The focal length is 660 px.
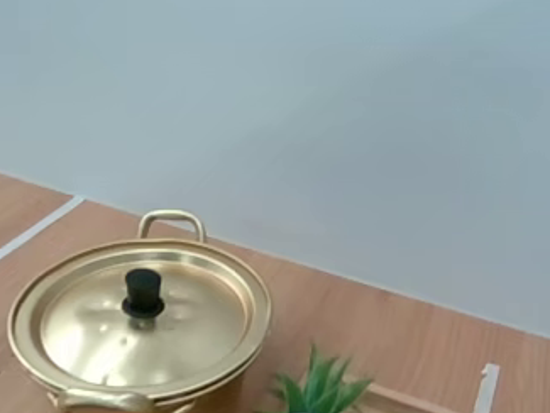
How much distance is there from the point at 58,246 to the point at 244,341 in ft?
0.940

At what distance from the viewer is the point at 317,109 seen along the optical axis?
55.4 centimetres

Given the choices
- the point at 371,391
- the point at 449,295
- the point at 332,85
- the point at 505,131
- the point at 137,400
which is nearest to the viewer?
the point at 137,400

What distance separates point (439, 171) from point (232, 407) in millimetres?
247

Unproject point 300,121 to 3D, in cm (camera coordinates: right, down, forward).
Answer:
(2.3, -7.1, 56.6)

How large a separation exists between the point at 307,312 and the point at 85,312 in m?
0.199

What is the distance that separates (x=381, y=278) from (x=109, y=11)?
1.092 feet

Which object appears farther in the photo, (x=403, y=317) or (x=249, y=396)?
(x=403, y=317)

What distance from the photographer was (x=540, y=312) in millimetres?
546

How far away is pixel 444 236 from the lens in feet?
1.822

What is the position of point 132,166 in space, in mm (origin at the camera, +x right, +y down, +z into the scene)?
(-137, -37, 670)

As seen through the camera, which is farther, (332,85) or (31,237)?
(31,237)

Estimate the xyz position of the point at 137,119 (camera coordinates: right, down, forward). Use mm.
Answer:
(-126, -79, 641)

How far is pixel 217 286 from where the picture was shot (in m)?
0.481

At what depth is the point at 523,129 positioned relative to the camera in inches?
19.10

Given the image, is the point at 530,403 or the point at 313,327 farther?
the point at 313,327

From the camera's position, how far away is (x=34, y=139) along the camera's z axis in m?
0.711

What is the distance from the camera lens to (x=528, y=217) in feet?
1.684

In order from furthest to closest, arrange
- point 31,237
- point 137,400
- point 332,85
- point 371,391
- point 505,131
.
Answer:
point 31,237 → point 332,85 → point 505,131 → point 371,391 → point 137,400

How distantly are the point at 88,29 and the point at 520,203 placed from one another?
403mm

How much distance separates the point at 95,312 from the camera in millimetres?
445

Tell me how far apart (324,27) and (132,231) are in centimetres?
28.5

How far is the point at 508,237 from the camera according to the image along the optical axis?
20.86 inches
